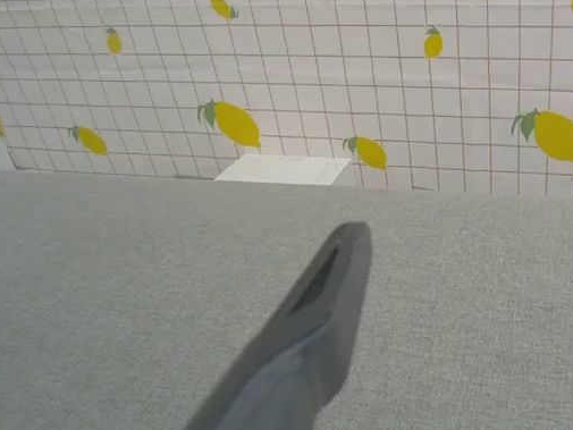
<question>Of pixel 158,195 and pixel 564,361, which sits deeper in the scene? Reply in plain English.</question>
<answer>Pixel 158,195 is further away.</answer>
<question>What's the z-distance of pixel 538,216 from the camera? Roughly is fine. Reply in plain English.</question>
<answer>Approximately 0.38 m.</answer>
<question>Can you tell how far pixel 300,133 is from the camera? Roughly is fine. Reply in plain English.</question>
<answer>The depth is 1.05 m.</answer>
